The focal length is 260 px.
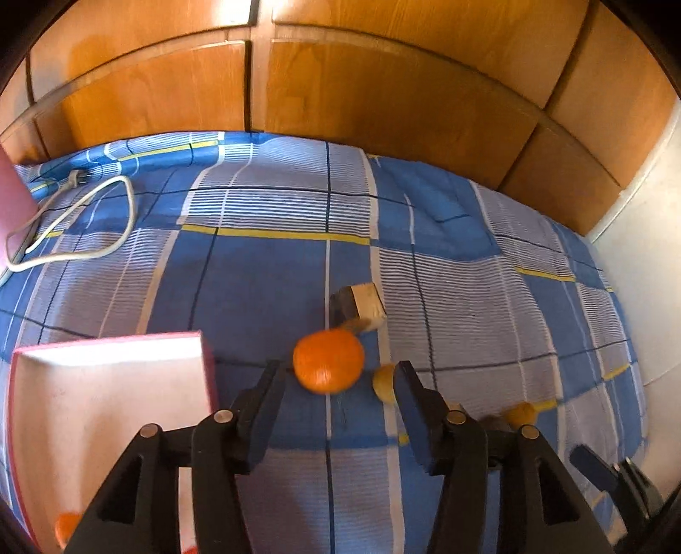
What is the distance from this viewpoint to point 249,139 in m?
0.261

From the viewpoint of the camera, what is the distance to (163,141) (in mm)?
229

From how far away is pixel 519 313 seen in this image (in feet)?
0.673

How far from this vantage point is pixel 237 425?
0.071m

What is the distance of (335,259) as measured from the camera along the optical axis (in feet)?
0.675

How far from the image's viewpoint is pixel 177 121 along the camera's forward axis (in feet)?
0.731

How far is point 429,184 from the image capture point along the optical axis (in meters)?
0.268

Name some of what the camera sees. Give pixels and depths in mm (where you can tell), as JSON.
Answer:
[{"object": "orange", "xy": [329, 360], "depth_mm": 134}, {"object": "white power cable", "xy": [132, 206]}, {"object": "pink-rimmed box", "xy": [107, 409]}, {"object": "white wall", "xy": [647, 256]}]

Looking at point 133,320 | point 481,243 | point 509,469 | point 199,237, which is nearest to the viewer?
point 509,469

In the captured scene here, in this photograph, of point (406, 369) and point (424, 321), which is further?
point (424, 321)

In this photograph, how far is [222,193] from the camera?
211mm

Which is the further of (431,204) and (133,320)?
(431,204)

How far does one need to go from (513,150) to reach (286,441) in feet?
1.468

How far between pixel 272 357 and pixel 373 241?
127 mm

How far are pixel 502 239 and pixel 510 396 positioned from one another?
18.8 centimetres

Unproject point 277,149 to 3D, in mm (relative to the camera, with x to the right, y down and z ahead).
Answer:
(-68, -166, 256)

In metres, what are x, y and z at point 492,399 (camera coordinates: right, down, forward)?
(0.122, 0.081, 0.170)

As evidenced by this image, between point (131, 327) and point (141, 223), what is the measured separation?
10.2 cm
